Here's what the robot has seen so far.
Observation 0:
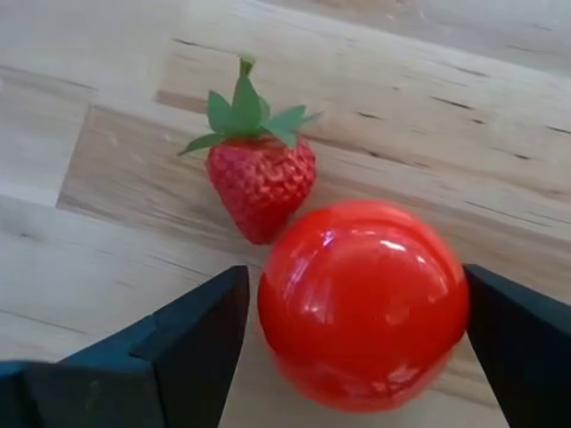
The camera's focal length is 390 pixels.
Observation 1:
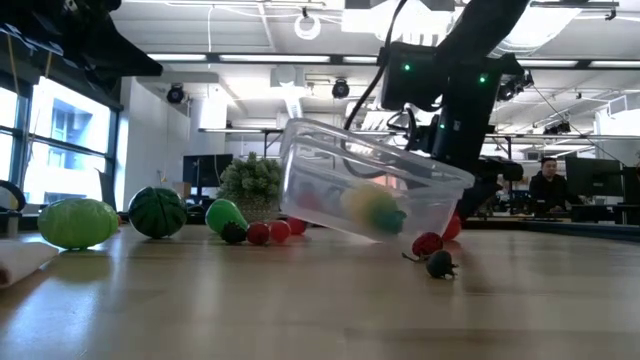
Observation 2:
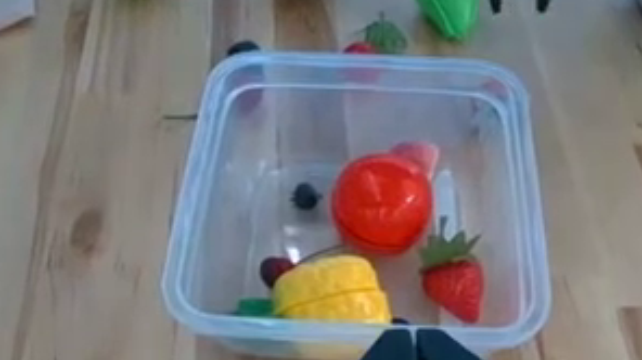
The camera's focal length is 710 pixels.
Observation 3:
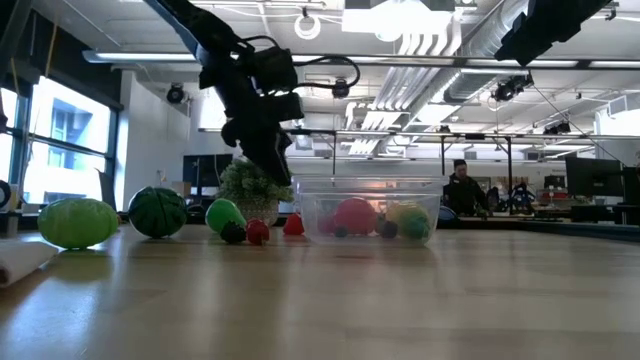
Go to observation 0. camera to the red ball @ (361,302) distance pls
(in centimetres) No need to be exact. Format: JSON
{"result_cm": 8}
